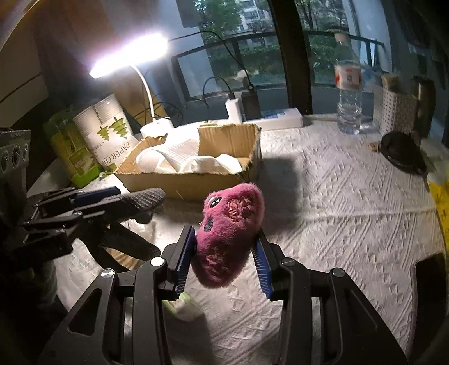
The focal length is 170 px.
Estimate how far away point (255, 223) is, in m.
0.108
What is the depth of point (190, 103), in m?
0.552
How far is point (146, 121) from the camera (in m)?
0.560
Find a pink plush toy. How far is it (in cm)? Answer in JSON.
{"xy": [233, 212], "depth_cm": 10.9}
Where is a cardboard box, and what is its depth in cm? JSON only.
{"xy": [239, 141], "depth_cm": 30.7}
